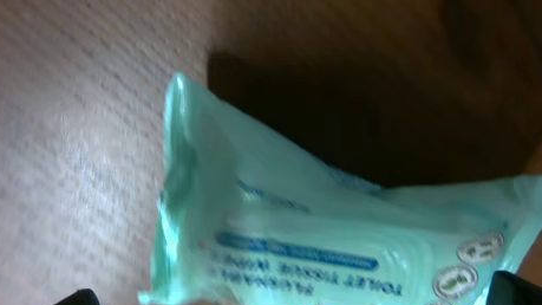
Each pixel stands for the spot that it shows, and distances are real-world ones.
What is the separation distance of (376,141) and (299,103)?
3.1cm

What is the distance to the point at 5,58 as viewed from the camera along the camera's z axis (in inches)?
4.97

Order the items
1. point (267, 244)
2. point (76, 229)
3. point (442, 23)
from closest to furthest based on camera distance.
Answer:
point (267, 244) < point (442, 23) < point (76, 229)

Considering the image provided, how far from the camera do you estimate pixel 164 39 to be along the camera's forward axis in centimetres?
12.5

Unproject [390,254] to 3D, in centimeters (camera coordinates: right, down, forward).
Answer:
(3.3, 2.9, 10.5)

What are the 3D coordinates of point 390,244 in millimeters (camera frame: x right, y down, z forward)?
(33, 26, 104)

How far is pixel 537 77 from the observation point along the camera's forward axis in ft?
0.429

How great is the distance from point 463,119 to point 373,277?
6.8cm

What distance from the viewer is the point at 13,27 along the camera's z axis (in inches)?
4.85

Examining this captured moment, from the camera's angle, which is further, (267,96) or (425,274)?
(267,96)

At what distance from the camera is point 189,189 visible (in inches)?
4.14

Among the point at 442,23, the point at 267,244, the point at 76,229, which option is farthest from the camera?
the point at 76,229

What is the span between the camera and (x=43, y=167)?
0.139m

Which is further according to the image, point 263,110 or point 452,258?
point 263,110

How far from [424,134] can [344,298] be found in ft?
0.219

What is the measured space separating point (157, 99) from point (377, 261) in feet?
0.286

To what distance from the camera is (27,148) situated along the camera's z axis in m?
0.136

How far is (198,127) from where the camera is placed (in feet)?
0.350

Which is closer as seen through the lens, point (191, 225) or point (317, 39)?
point (191, 225)

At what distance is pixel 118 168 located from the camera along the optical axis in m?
0.139

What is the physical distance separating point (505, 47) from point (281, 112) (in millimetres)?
79

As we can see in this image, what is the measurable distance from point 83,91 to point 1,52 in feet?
0.087

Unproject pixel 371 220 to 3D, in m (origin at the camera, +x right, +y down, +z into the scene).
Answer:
(0.028, 0.019, 0.106)
